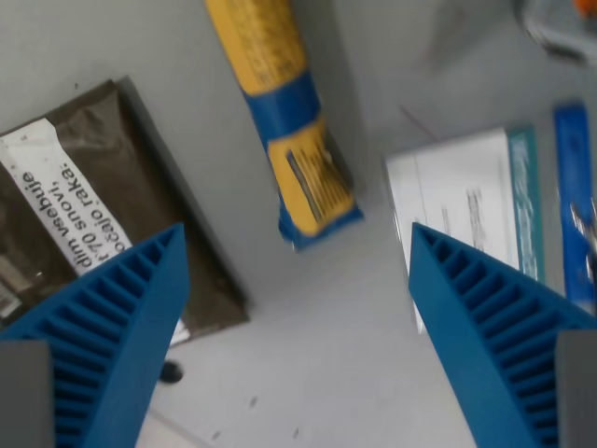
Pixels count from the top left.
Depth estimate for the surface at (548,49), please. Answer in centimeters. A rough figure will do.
Around 26 centimeters.
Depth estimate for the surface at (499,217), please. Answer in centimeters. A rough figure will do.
Around 30 centimeters.
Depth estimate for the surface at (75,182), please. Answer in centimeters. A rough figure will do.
Around 28 centimeters.
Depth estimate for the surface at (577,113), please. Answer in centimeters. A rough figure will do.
Around 27 centimeters.
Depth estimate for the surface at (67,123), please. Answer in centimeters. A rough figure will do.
Around 27 centimeters.
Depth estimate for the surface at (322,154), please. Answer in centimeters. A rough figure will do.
Around 26 centimeters.
